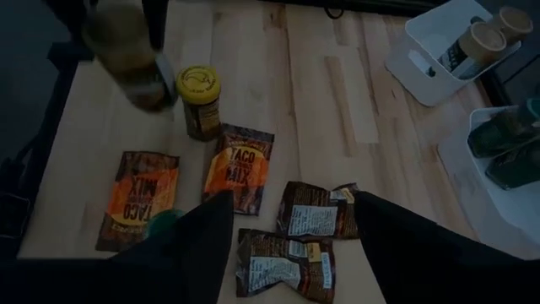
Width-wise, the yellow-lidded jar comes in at 4 centimeters.
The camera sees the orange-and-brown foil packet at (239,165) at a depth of 37 centimeters.
